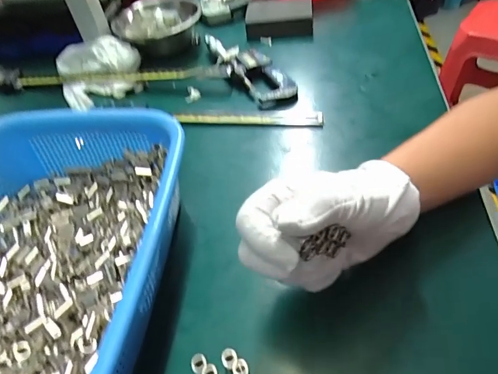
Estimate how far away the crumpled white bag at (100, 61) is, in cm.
50.9
